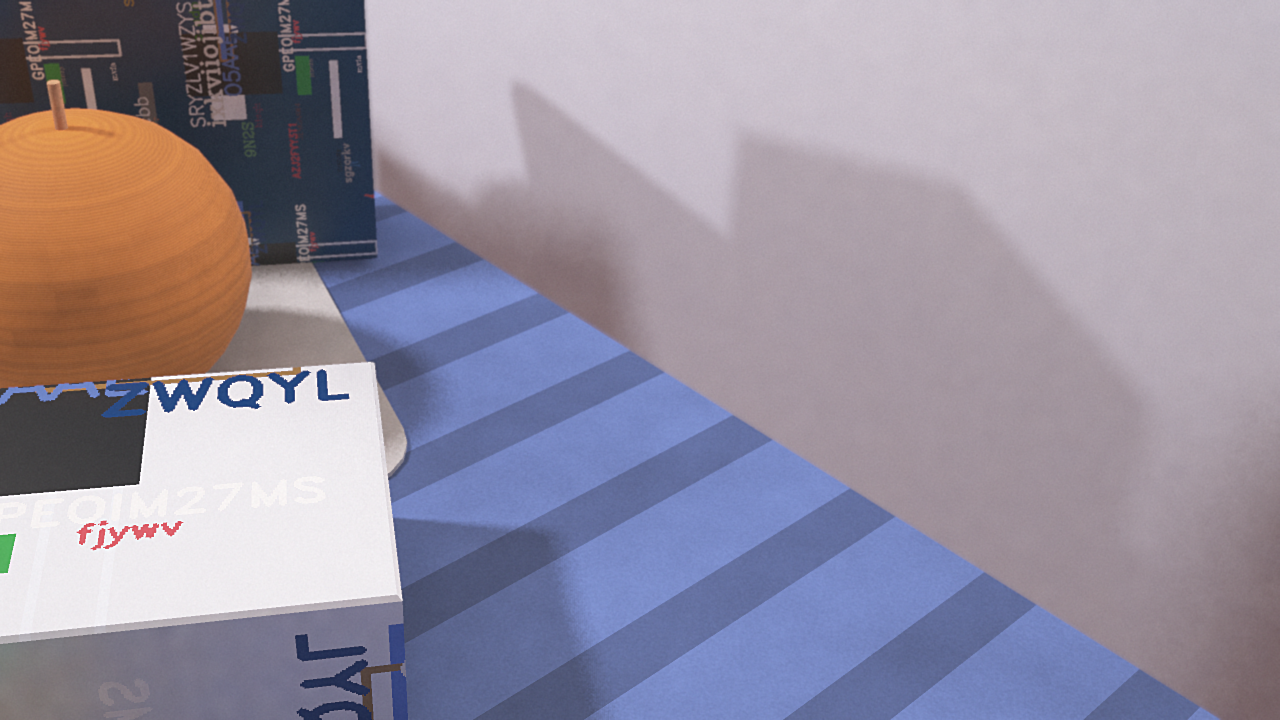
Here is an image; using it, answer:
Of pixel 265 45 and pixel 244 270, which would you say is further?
pixel 265 45

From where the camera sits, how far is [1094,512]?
643 millimetres

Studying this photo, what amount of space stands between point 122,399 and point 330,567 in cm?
6.4

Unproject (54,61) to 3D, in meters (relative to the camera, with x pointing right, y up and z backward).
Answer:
(-0.141, 0.072, -0.341)

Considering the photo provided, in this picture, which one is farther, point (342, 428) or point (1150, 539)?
point (1150, 539)

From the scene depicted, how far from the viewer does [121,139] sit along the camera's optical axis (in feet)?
0.978

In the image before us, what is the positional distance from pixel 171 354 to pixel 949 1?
1.356ft

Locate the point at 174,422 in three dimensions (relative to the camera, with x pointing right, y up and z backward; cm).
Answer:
(-8.5, -1.1, -25.8)

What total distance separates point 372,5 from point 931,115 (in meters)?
0.449

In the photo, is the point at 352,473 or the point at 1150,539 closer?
the point at 352,473

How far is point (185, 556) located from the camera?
22.8cm

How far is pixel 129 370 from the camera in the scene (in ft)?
0.969

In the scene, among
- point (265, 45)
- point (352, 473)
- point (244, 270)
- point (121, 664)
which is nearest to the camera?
point (121, 664)

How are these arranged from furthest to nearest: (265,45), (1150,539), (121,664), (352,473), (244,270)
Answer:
1. (1150,539)
2. (265,45)
3. (244,270)
4. (352,473)
5. (121,664)

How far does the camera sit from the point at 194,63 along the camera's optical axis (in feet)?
1.146

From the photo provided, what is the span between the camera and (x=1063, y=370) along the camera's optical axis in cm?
62.9

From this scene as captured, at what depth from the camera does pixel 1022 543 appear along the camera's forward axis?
681 mm

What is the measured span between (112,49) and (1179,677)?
0.522 m

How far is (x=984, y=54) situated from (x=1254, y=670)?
0.288m

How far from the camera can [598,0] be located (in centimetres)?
77.1

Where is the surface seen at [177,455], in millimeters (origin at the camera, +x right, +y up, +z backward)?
(-82, -17, -250)

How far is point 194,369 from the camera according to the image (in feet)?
1.016
